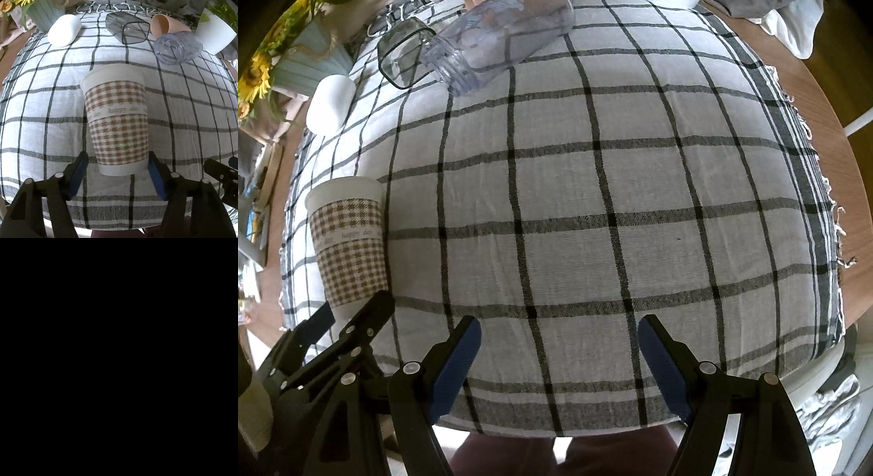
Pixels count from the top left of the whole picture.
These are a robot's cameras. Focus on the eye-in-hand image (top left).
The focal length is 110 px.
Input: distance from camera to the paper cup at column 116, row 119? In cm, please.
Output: 8.8
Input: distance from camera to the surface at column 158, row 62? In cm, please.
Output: 18.9
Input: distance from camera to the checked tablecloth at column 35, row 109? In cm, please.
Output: 14.4
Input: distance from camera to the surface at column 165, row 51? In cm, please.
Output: 16.5
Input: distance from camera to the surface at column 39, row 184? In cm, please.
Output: 5.9
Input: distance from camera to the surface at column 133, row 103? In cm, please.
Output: 9.1
